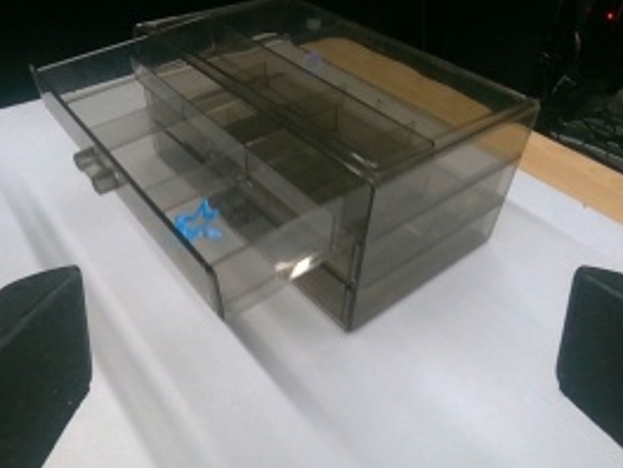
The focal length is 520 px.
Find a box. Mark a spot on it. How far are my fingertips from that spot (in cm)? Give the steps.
Where the fingertips would meet: pixel (308, 282), depth ≈ 11.2 cm
Box: pixel (197, 124), depth ≈ 30.9 cm
Ahead = object depth - fingertip depth = 30.9 - 11.2 = 19.7 cm
Right of the fingertips ≈ -5.2 cm
Down from the fingertips ≈ -8.4 cm
Straight-line distance = √(ahead² + right² + down²) = √(19.7² + (-5.2)² + (-8.4)²) = 22.0 cm
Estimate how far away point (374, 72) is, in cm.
35.4
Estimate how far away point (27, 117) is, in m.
0.473
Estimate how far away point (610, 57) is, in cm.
166.2
